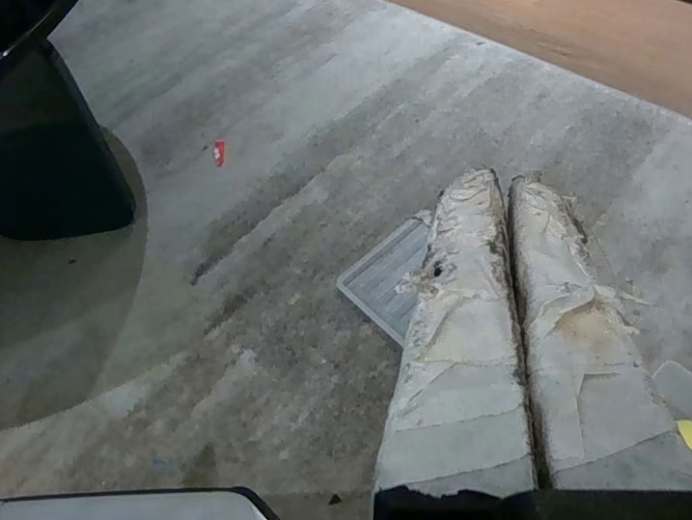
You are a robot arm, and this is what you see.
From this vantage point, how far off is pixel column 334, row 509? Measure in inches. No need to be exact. Pixel column 334, row 509 sits about 29 inches away.
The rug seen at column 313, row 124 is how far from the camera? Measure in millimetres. Somewhere near 1140 millimetres.
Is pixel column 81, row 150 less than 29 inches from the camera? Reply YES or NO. NO.
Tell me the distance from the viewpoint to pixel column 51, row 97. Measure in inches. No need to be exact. Its depth is about 34 inches.
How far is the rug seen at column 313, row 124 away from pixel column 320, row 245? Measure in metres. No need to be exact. My estimate is 0.28 metres.
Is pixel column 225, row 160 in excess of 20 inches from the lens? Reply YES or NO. YES.
